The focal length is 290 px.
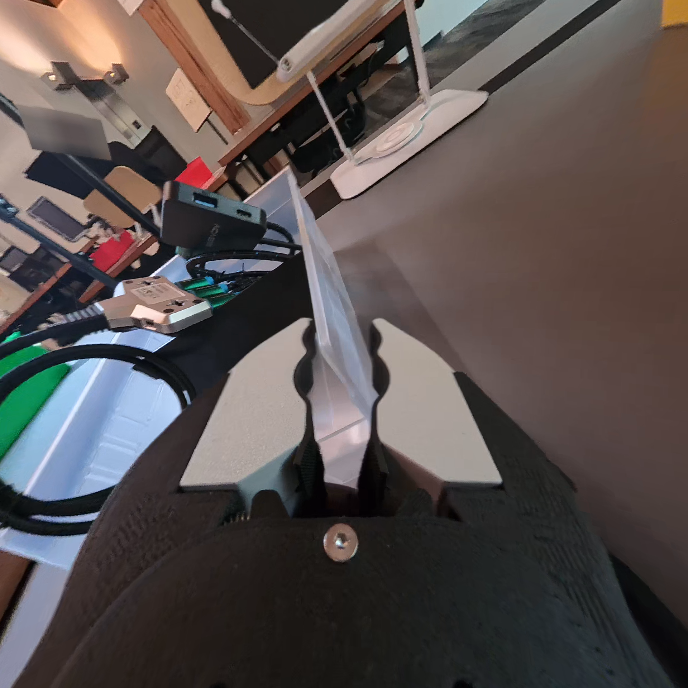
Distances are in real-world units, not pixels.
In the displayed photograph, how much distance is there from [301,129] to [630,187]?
173.1 cm

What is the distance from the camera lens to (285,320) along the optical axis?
233 millimetres

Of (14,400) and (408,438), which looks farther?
(14,400)

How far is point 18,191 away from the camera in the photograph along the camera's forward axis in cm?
373.4

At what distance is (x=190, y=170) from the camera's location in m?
1.59

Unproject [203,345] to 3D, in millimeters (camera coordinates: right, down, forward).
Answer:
(-118, 2, 242)

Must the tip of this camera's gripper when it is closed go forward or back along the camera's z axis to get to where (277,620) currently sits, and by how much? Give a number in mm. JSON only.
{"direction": "back", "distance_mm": 102}

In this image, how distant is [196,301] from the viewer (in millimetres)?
229

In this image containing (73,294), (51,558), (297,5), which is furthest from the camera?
(73,294)

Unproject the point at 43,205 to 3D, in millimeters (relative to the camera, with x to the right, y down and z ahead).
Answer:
(-2252, -1037, 2161)

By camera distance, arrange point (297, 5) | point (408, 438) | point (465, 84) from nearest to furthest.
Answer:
1. point (408, 438)
2. point (297, 5)
3. point (465, 84)

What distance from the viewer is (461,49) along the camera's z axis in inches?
112.78

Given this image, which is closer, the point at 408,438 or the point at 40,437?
the point at 408,438

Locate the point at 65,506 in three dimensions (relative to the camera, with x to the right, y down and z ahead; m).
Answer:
(-0.155, 0.091, 0.161)

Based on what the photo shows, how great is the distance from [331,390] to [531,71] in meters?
0.47

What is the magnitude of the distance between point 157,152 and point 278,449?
290.7 centimetres

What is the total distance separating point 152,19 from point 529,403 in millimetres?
2869

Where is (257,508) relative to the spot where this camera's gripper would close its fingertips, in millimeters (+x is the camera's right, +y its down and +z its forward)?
(-17, 42, -86)

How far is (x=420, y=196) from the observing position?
328 millimetres

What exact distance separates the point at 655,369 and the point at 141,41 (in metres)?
7.36

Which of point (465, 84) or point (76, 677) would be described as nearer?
point (76, 677)

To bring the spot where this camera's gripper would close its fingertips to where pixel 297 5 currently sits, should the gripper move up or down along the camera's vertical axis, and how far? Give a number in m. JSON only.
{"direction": "up", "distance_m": 0.367}

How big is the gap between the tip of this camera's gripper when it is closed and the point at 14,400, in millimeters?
697

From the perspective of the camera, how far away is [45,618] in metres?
0.25

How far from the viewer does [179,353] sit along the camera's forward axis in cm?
25.0

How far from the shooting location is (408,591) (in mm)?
44

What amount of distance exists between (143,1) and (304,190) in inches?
92.31
